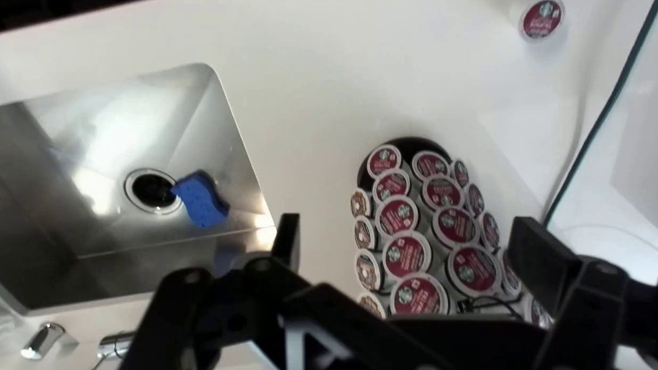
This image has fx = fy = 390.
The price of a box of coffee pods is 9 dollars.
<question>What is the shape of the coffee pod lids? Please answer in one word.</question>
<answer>Round</answer>
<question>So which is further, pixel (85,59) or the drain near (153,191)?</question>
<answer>drain near (153,191)</answer>
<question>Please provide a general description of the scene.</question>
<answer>The photo looks down on a pale countertop with a metal sink set into it on the left. Many coffee pods are gathered in a holder near the centre right, and a single pod stands apart towards the upper right. Dark gripper parts are visible along the lower edge, and a cable runs down the right side.</answer>
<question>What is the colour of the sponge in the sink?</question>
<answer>The sponge is blue.</answer>
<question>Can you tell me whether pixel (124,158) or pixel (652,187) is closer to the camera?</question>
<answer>pixel (652,187)</answer>
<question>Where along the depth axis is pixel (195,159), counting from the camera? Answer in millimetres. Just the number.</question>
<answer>778</answer>
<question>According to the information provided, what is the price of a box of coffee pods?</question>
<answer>9 dollars</answer>
